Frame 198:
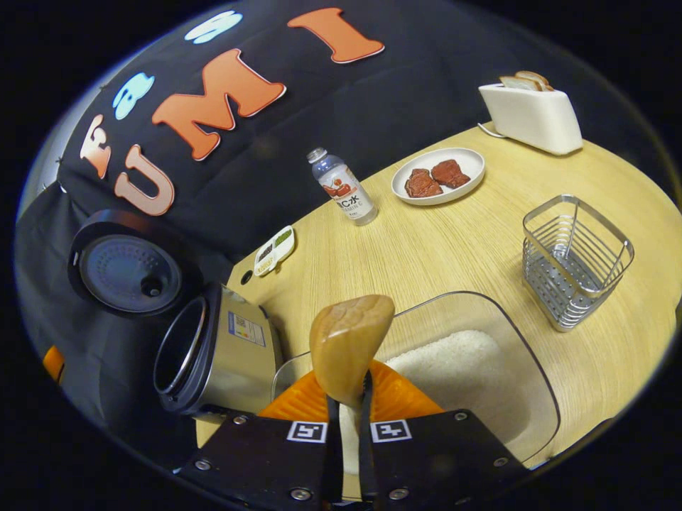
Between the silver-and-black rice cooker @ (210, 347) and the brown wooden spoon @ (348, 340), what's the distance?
About 21.6 centimetres.
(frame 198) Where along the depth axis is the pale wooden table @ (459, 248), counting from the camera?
Roughly 28.9 centimetres from the viewpoint.
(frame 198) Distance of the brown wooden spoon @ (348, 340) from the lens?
Close to 8.0 centimetres.
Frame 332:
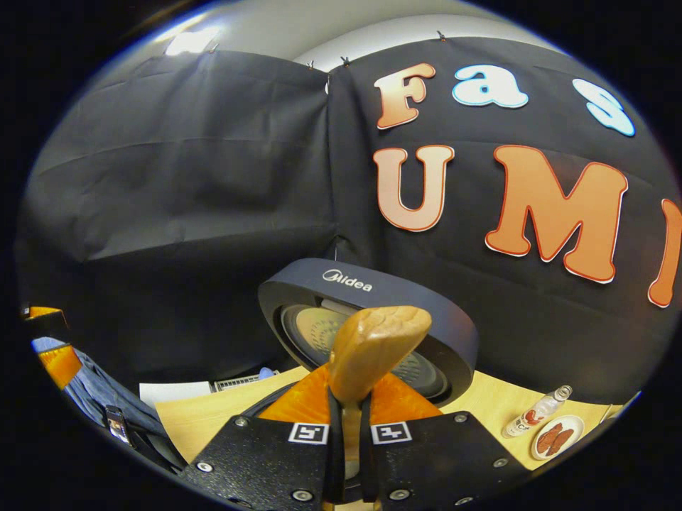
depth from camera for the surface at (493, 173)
Maybe 42.9 centimetres.
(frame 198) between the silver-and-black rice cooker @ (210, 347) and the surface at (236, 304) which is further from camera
The surface at (236, 304), it's more distant.
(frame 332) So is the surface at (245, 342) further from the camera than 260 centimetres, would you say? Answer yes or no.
No
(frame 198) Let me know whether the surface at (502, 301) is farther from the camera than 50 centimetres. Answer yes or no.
No
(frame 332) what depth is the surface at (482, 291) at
Looks like 51.9 centimetres.
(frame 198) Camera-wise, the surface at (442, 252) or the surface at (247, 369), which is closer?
The surface at (247, 369).
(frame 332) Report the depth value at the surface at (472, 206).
The depth is 50.0 centimetres.
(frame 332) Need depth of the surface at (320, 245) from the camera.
I'd estimate 98.3 centimetres.
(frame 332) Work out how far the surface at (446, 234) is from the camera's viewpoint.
Its depth is about 58.4 centimetres.
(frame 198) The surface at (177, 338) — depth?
Looks like 30.3 centimetres.
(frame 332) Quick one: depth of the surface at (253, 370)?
Somewhere near 106.3 centimetres.
